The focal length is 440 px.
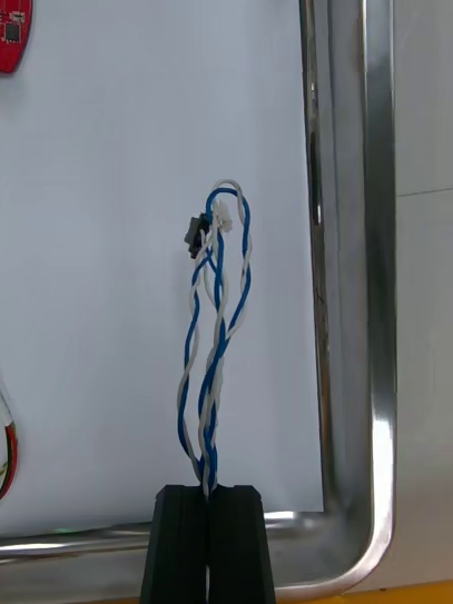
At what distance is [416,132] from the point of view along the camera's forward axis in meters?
0.18

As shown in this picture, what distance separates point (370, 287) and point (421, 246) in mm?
47

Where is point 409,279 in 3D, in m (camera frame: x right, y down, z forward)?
(0.082, -0.010, 0.199)

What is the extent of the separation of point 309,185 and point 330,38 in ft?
0.18

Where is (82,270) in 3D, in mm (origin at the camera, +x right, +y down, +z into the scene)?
(-62, -14, 187)

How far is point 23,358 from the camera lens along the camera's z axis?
0.642ft

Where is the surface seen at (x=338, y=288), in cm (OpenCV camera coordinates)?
(4.7, -0.6, 18.7)

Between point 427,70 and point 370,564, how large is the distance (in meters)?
0.21

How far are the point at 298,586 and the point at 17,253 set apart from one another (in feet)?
0.63

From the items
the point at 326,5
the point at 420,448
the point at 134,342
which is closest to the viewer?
the point at 326,5

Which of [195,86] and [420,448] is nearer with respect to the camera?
[195,86]

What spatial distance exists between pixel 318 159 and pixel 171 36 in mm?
75

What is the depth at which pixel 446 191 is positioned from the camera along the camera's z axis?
19.0cm

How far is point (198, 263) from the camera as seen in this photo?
0.617ft

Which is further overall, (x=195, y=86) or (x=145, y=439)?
(x=145, y=439)

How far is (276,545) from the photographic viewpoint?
213mm

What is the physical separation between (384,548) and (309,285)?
0.12 metres

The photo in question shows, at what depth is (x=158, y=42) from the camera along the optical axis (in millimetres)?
165

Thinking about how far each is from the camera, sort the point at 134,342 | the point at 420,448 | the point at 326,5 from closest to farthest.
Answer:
the point at 326,5
the point at 134,342
the point at 420,448

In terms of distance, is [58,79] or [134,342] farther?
[134,342]

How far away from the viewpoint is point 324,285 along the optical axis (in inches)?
7.58

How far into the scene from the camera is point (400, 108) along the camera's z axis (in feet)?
0.59

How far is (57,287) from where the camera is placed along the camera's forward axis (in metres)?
0.19
